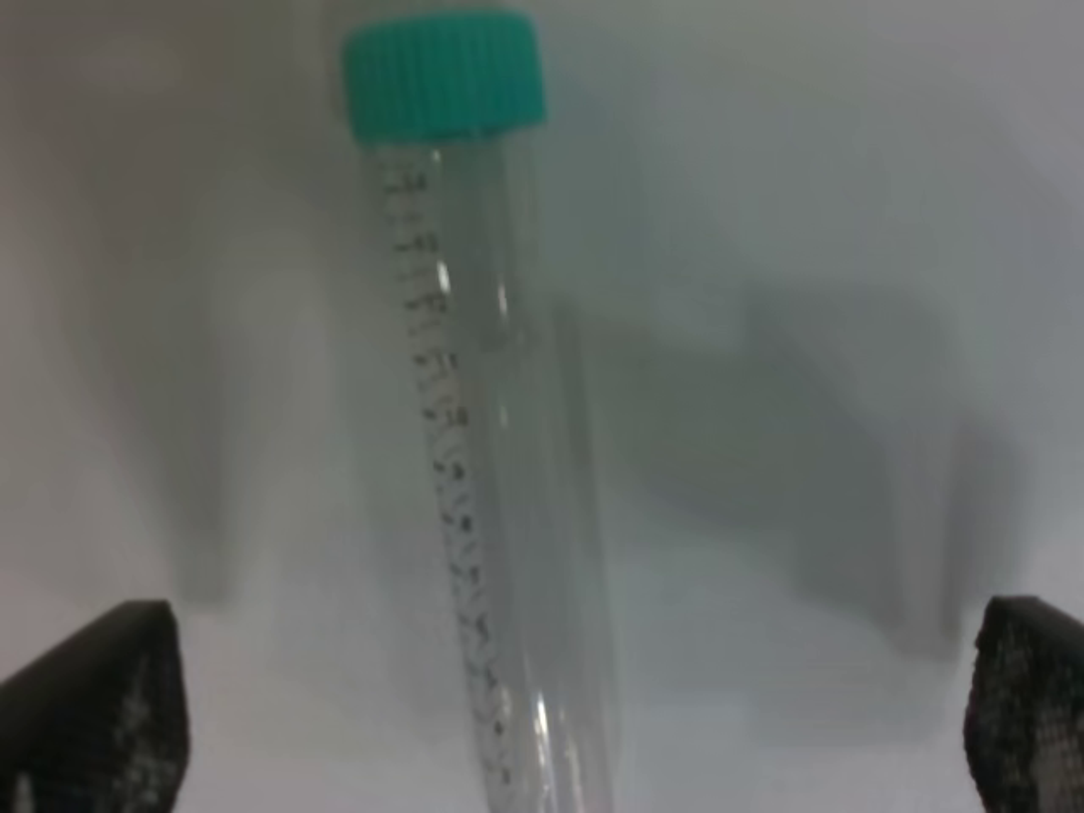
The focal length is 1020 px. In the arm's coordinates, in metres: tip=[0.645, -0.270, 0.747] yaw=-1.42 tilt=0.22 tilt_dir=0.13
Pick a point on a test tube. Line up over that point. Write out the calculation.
Test tube: pixel (483, 425)
Going straight down, the gripper lands at: (571, 612)
Gap right in the image ≈ -0.011 m
Gap up in the image ≈ 0.026 m
Image right, in the arm's axes = (cos(yaw), sin(yaw)) = (cos(-1.42), sin(-1.42)) = (0.150, -0.989)
Image up, in the arm's axes = (-sin(yaw), cos(yaw)) = (0.989, 0.150)
Move = gap right × image right + gap up × image up = -0.011 × (0.150, -0.989) + 0.026 × (0.989, 0.150) = (0.024, 0.015) m
Target = tip + move = (0.645, -0.270) + (0.024, 0.015) = (0.669, -0.255) m
Length of the move = √(0.024² + 0.015²) = 0.028 m
Lined up before moving (within 0.02 m)? 0.028 ≥ 0.02, so no
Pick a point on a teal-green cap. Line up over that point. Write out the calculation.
Teal-green cap: pixel (444, 77)
Going straight down, the gripper lands at: (571, 612)
Gap right in the image ≈ -0.015 m
Gap up in the image ≈ 0.069 m
Image right, in the arm's axes = (cos(yaw), sin(yaw)) = (cos(-1.42), sin(-1.42)) = (0.150, -0.989)
Image up, in the arm's axes = (-sin(yaw), cos(yaw)) = (0.989, 0.150)
Move = gap right × image right + gap up × image up = -0.015 × (0.150, -0.989) + 0.069 × (0.989, 0.150) = (0.066, 0.025) m
Target = tip + move = (0.645, -0.270) + (0.066, 0.025) = (0.711, -0.245) m
Length of the move = √(0.066² + 0.025²) = 0.071 m
Lined up before moving (within 0.02 m)? 0.071 ≥ 0.02, so no
